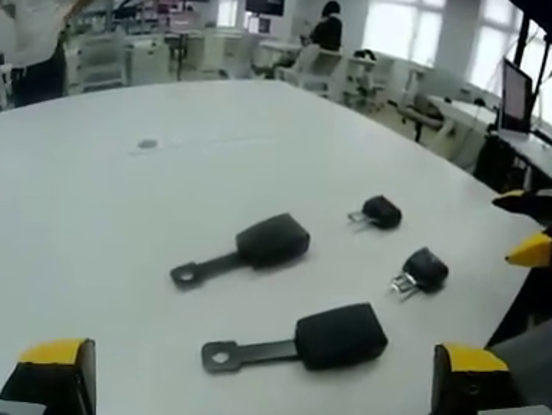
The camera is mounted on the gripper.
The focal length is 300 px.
The Euclidean distance from the surface at (172,315) to the surface at (317,371) measures 141 millimetres.
Of the surface at (211,402) and the surface at (396,178), the one sitting further away is the surface at (396,178).
Measured from the camera, the surface at (172,315) is 260 millimetres away.
Depth-wise, of the surface at (317,371) and the surface at (260,85), the nearer is the surface at (317,371).
The estimated depth of the surface at (297,385) from the camera is 221 millimetres.
